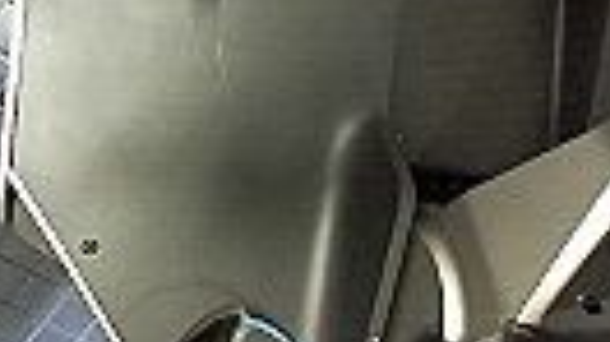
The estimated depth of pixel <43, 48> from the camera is eight inches.
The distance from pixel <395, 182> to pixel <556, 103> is nine inches.
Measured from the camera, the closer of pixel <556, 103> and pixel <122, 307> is pixel <122, 307>.
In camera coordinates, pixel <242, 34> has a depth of ten inches.
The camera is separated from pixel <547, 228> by eight inches.
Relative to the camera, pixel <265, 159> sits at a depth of ten inches.
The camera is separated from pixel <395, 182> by ten inches.
